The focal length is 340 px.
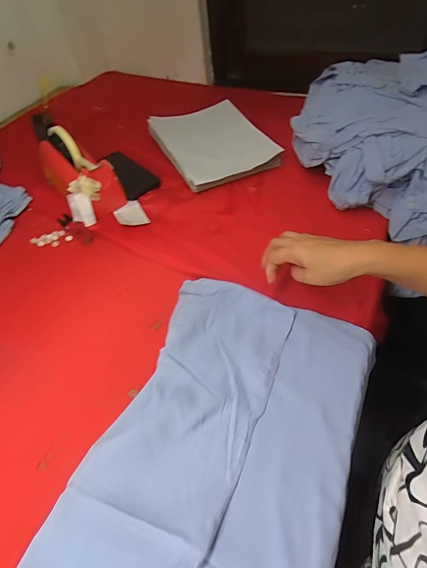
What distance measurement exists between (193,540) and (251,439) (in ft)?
0.375

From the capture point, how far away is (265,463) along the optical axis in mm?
374

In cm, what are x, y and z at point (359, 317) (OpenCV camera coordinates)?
(20.5, 4.7, 47.2)

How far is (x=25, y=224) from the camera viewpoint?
25.40 inches

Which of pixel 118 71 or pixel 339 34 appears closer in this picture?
pixel 339 34

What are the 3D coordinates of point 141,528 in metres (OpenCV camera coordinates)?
(-0.072, 0.242, 0.331)

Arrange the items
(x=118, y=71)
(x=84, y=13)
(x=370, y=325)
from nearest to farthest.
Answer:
(x=370, y=325)
(x=84, y=13)
(x=118, y=71)

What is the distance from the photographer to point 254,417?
40.3 cm

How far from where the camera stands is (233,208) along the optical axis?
645 mm

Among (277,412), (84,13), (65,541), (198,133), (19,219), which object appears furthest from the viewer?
(84,13)

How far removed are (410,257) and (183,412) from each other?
31.7 cm

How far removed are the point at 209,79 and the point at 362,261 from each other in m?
0.960

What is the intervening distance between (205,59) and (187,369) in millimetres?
995

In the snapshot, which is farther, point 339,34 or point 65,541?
point 339,34

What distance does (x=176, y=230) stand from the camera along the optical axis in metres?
0.615

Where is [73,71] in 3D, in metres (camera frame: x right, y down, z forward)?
(-0.437, -0.666, 1.047)

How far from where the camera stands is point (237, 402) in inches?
16.23

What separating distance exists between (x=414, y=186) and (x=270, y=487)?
0.506 m

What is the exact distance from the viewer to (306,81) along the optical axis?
1.033m

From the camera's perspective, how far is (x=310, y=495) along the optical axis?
35.5cm

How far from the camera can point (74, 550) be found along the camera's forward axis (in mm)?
326

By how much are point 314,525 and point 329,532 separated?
0.051ft
